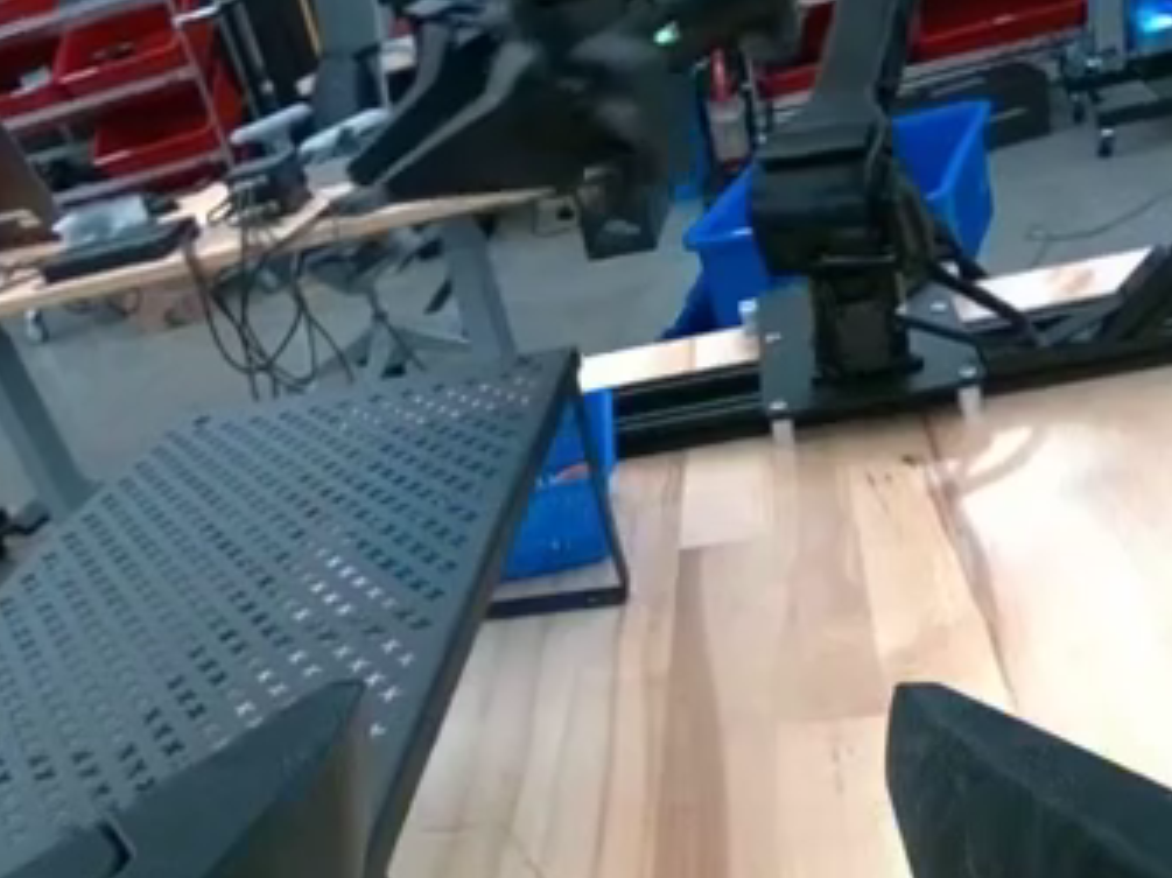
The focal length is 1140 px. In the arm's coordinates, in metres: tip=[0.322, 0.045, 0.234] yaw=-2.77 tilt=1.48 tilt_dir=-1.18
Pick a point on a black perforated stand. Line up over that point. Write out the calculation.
Black perforated stand: pixel (274, 568)
Spot straight below the gripper: below the image
Gap right in the image ≈ -0.132 m
Gap up in the image ≈ 0.269 m
Image right, in the arm's axes = (cos(yaw), sin(yaw)) = (cos(-2.77), sin(-2.77)) = (-0.932, -0.363)
Image up, in the arm's axes = (-sin(yaw), cos(yaw)) = (0.363, -0.932)
Move = gap right × image right + gap up × image up = -0.132 × (-0.932, -0.363) + 0.269 × (0.363, -0.932) = (0.221, -0.203) m
Goal = tip + move = (0.322, 0.045) + (0.221, -0.203) = (0.543, -0.158) m
Length of the move = √(0.221² + (-0.203)²) = 0.300 m
Already lined up (within 0.02 m)? 0.300 ≥ 0.02, so no
